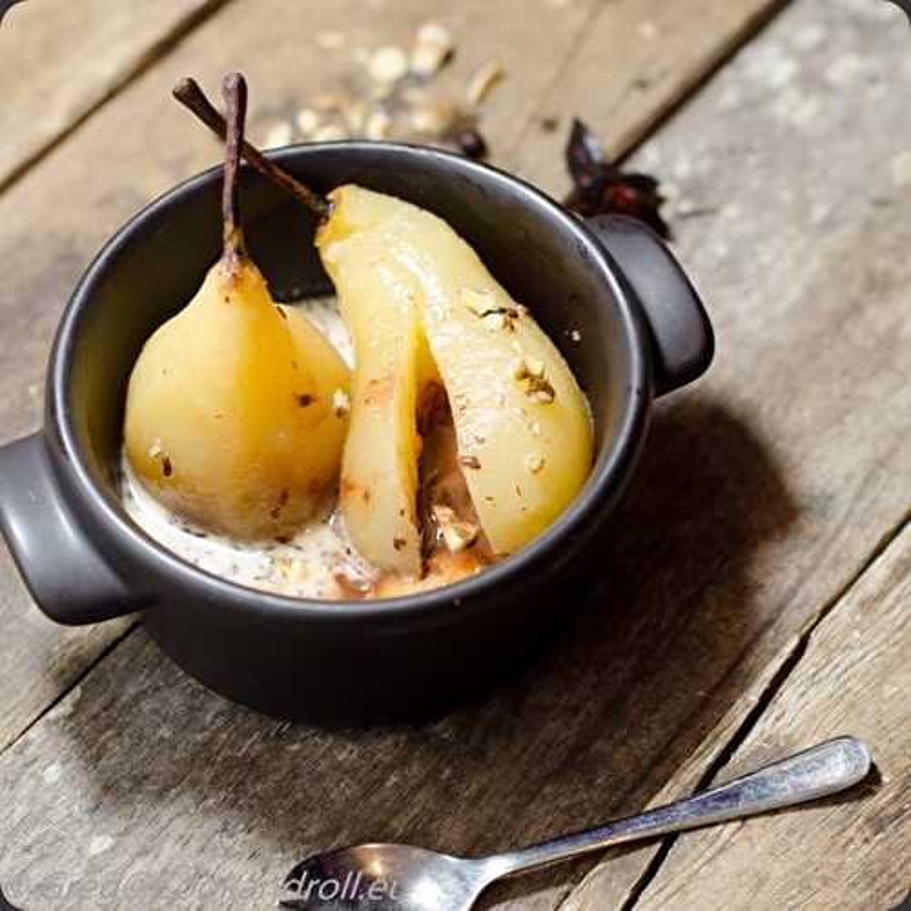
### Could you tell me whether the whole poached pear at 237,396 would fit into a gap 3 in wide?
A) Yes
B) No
A

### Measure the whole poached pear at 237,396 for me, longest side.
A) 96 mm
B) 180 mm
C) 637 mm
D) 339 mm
A

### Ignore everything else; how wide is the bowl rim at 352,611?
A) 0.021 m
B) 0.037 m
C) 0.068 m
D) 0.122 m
D

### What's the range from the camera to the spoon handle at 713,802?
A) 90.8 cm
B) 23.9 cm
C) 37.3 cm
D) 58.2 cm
D

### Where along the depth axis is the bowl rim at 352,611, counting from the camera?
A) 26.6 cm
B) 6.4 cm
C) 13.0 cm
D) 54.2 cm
D

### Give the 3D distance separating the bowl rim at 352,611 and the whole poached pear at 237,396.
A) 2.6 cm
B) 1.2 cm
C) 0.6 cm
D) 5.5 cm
D

